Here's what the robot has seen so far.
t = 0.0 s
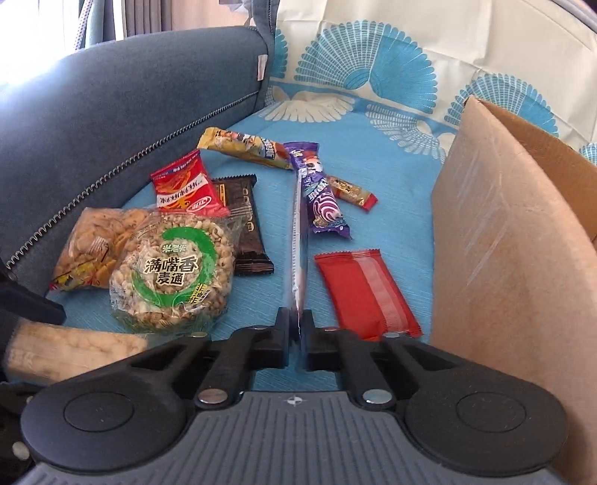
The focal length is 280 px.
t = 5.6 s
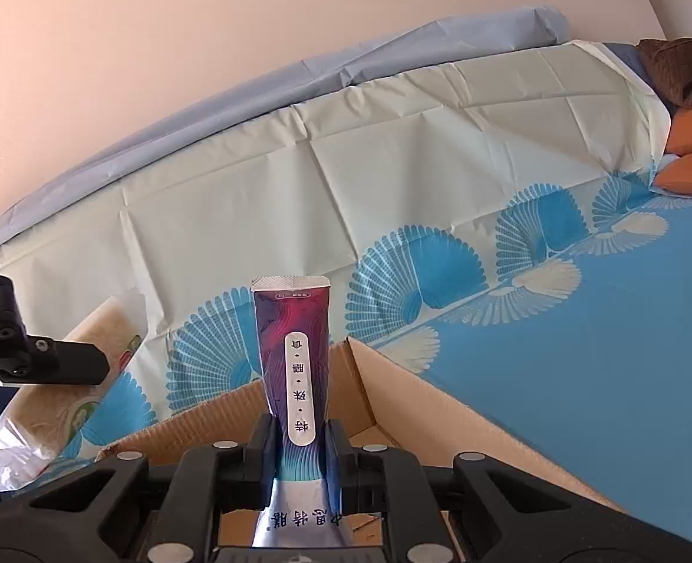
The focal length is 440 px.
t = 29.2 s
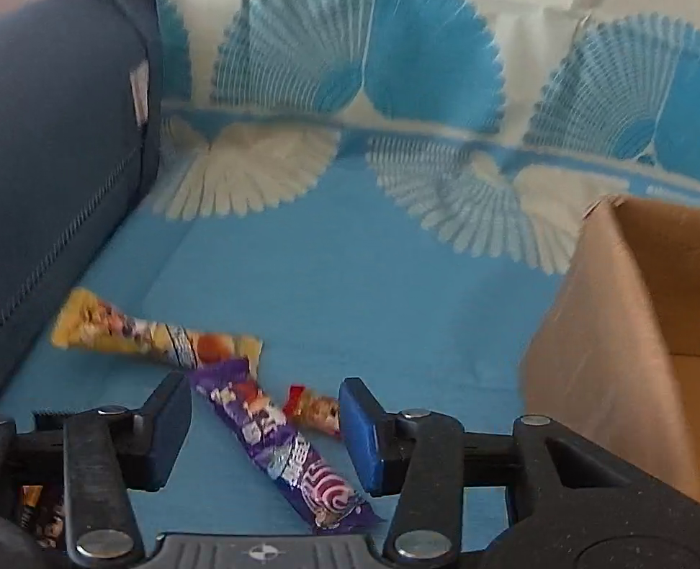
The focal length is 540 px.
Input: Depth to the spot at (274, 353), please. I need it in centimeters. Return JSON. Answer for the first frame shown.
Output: {"value_cm": 8.9}
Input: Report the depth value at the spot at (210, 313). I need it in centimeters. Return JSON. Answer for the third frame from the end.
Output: {"value_cm": 14.9}
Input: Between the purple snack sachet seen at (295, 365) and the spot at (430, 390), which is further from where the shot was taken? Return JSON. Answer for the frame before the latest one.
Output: {"value": "spot at (430, 390)"}
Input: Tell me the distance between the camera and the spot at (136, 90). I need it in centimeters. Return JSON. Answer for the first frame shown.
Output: {"value_cm": 21.6}
